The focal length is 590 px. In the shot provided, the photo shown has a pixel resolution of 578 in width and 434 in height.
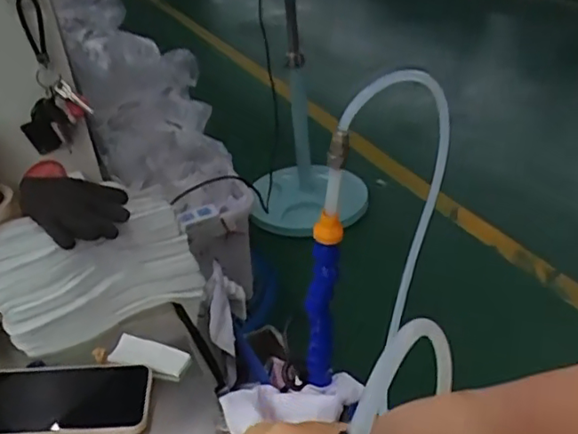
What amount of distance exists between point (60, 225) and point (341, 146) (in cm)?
35.2

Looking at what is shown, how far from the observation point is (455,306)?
5.998 feet

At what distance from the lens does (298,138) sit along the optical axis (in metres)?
2.025

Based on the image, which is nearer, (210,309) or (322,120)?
(210,309)

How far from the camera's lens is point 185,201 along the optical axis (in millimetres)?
1475

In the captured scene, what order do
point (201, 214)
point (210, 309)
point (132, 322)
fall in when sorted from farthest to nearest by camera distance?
point (201, 214) > point (210, 309) > point (132, 322)

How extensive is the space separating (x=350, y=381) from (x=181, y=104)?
4.167 ft

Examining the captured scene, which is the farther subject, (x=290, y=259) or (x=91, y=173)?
(x=290, y=259)

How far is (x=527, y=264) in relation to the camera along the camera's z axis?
1.796 meters

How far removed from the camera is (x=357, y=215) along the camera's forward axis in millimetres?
2164

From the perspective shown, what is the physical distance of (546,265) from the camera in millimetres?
1805

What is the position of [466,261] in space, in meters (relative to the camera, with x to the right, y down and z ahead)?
(0.535, 0.135, 1.794)

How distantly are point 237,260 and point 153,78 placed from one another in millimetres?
631

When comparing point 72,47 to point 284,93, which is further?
point 284,93

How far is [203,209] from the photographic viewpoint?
1.370 meters

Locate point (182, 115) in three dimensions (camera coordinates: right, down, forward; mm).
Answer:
(-292, -279, 1611)

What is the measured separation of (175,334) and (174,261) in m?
0.088

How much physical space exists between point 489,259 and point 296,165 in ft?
2.402

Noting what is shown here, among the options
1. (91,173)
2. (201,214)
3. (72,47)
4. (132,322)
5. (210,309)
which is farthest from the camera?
(72,47)

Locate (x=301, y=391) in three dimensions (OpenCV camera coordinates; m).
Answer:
(0.010, 0.153, 0.518)

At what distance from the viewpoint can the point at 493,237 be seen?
1875mm

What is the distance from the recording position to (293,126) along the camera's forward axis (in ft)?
6.542

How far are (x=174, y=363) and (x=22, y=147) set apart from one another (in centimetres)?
35.5
